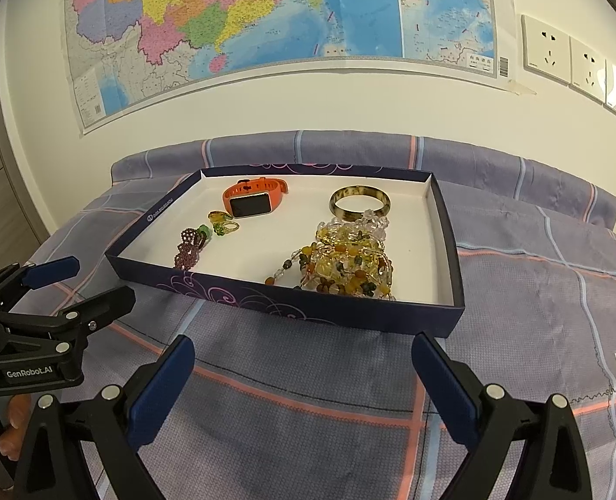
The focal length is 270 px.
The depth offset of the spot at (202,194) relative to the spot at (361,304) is 18.9 cm.
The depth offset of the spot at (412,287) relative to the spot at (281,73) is -14.6 cm.
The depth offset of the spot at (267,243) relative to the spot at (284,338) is 7.5 cm.
